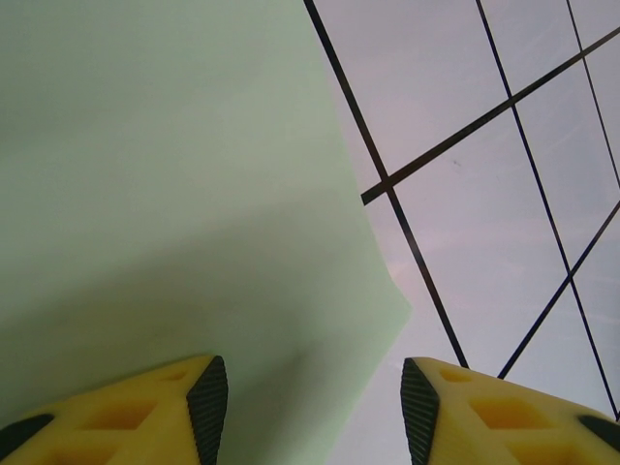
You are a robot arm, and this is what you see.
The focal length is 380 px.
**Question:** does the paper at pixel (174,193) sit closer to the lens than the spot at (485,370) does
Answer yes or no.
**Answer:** Yes.

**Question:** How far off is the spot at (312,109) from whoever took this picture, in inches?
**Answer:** Close to 4.7 inches.

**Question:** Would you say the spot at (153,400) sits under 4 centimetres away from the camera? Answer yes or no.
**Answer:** No.

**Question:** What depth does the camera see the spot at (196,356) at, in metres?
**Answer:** Depth: 0.088 metres.

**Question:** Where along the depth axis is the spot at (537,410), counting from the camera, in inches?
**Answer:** Estimated at 2.5 inches.

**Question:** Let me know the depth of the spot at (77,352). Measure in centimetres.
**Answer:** It's about 8.1 centimetres away.

